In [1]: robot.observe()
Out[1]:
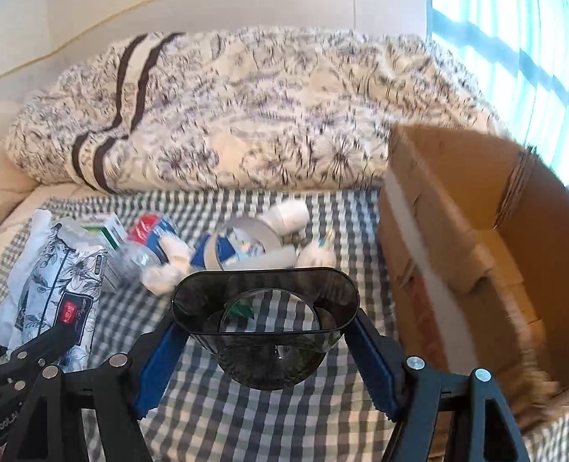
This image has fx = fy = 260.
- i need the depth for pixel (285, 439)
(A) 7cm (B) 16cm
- B
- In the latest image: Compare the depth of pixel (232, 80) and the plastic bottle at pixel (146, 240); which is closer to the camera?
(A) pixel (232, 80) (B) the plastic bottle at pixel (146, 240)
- B
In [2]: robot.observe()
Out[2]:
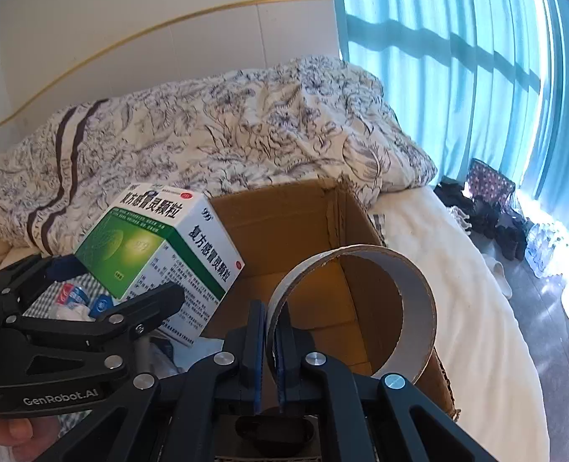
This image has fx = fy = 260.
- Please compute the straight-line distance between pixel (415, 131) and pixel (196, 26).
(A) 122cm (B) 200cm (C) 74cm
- A
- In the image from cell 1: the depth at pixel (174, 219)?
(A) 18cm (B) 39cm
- B
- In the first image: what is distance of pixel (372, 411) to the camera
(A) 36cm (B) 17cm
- B
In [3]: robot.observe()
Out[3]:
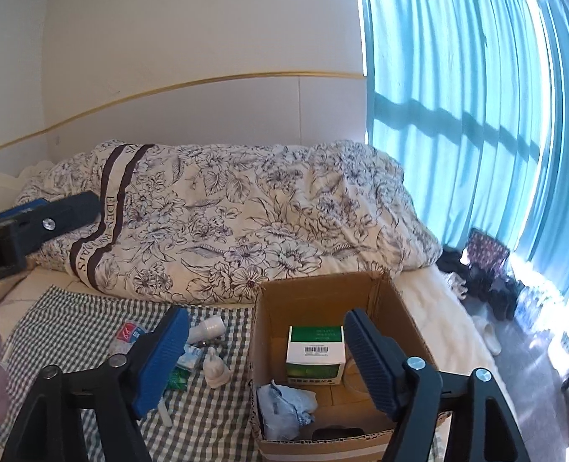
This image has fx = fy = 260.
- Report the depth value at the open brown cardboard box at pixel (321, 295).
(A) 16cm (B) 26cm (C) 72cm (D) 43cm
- D
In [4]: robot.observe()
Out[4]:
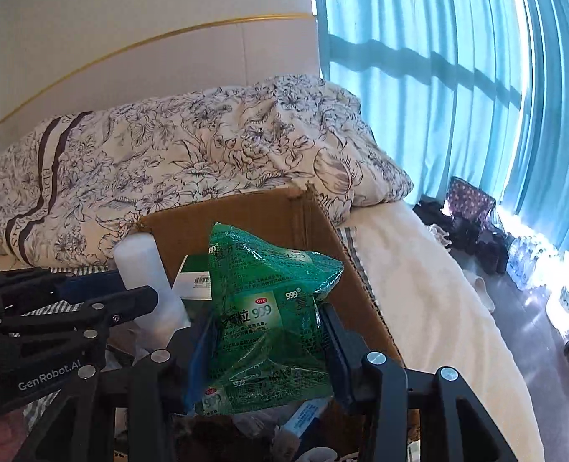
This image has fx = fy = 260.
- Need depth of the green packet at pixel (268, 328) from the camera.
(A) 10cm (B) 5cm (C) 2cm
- A
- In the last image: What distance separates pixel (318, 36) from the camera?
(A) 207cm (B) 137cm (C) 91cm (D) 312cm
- C
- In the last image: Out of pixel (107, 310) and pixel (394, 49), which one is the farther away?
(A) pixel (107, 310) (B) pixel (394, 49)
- B
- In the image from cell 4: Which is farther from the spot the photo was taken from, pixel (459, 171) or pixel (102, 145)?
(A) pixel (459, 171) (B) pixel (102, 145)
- A
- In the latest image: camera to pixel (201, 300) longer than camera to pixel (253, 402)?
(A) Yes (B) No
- A
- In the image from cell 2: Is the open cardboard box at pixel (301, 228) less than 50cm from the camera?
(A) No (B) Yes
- B
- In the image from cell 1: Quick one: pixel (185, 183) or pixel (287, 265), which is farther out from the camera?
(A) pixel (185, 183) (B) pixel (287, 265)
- A
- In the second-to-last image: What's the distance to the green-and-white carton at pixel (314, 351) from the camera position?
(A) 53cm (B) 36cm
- B
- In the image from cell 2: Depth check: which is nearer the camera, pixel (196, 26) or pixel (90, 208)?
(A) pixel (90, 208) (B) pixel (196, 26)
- A
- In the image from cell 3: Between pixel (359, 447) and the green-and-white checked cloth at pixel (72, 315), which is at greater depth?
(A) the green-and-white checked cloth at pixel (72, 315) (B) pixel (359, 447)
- A
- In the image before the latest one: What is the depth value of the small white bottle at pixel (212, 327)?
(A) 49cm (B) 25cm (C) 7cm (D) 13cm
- A
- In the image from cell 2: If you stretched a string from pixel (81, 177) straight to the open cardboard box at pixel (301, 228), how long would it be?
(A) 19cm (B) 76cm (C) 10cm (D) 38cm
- B
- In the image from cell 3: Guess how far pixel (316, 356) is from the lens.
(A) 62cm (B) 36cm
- B
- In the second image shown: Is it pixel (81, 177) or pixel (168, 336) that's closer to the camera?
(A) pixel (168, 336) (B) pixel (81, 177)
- A
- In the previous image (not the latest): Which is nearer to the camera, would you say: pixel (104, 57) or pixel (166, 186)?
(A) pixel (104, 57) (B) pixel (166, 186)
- B
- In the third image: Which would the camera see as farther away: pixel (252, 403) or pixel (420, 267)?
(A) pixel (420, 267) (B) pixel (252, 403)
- A
